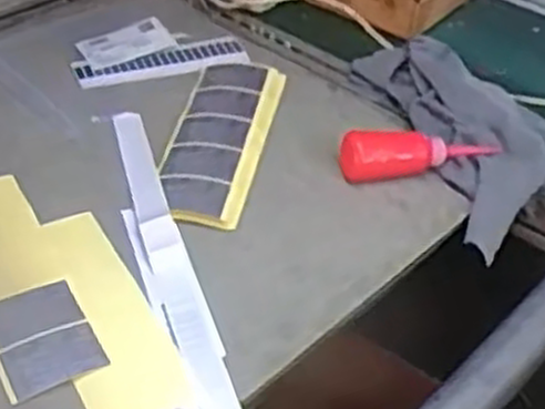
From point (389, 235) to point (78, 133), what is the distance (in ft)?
1.081

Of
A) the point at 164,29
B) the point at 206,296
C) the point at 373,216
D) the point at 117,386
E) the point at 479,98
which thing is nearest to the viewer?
the point at 117,386

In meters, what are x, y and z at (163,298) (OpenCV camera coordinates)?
(-0.091, 0.079, 0.736)

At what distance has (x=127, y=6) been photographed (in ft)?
3.516

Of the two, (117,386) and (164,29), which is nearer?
(117,386)

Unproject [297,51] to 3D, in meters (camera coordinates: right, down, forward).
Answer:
(0.030, -0.182, 1.058)

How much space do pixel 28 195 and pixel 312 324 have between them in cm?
29.8

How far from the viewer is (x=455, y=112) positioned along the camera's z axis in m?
0.902

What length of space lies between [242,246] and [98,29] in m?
0.383

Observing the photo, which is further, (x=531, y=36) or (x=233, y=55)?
(x=531, y=36)

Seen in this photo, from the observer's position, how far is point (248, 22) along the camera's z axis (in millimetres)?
1086

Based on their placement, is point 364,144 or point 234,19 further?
point 234,19

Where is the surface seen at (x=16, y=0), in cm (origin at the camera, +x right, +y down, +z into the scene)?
(-30.3, -24.1, 105.1)

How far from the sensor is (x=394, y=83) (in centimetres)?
98.5

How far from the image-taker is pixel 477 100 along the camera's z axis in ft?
3.019

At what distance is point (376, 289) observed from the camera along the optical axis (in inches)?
29.79

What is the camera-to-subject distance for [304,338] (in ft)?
2.309

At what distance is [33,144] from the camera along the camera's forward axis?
87.5 centimetres

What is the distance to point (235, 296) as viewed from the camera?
746mm

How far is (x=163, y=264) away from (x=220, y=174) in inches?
5.67

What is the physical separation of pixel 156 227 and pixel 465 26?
21.69 inches

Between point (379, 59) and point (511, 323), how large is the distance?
1.197ft

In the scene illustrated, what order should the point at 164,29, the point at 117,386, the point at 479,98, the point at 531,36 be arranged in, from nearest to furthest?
the point at 117,386
the point at 479,98
the point at 164,29
the point at 531,36
